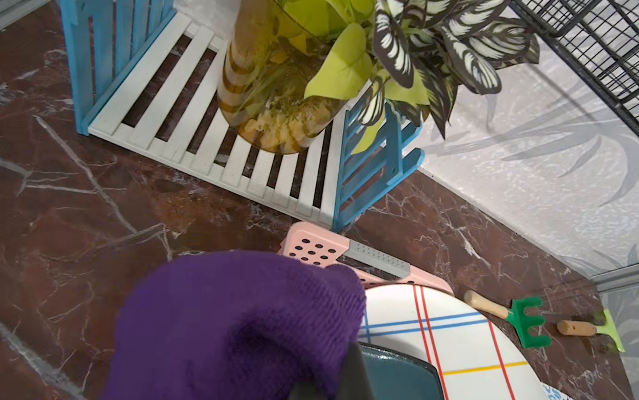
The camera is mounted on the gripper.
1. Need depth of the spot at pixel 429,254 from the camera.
484 millimetres
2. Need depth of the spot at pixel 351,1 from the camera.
206 millimetres
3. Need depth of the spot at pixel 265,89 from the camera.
320 millimetres
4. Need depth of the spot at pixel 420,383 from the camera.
290 millimetres
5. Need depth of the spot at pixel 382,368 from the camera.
296 millimetres
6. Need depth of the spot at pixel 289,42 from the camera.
266 millimetres
